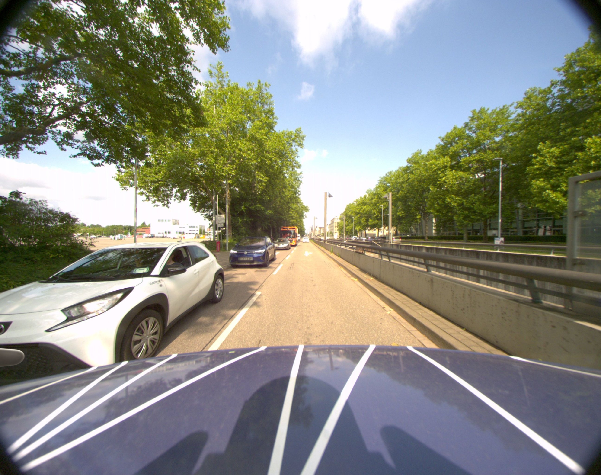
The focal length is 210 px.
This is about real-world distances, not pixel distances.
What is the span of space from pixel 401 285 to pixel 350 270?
4.25m

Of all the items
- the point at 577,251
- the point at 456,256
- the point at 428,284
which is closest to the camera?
the point at 428,284

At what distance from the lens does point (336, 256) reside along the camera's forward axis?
1527cm

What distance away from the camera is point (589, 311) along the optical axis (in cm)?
166

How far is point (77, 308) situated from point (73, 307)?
0.07m

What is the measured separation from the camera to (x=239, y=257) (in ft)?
33.2

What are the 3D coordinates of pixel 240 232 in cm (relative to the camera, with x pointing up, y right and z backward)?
(90, -731, -2538)

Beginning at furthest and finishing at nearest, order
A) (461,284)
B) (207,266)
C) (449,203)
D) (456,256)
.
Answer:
(449,203) > (456,256) > (207,266) > (461,284)

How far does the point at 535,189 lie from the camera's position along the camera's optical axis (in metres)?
21.2

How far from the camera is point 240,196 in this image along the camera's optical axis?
2647cm

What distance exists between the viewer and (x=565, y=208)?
1420 centimetres

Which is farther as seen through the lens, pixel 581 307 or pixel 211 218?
pixel 211 218

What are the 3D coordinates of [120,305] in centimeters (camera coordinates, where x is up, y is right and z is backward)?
(-76, -211, -246)

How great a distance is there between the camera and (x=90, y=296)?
101 inches

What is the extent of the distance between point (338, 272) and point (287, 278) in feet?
7.93

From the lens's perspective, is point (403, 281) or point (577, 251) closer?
point (403, 281)

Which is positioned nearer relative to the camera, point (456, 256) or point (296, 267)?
point (296, 267)

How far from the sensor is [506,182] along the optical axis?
80.9ft

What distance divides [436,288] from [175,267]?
15.6 ft

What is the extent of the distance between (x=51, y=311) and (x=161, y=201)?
2598cm

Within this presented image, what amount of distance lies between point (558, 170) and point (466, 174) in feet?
27.0

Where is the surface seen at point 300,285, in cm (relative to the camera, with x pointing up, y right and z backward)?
(-157, -5, -724)

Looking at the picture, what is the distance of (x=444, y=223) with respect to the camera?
3196 cm
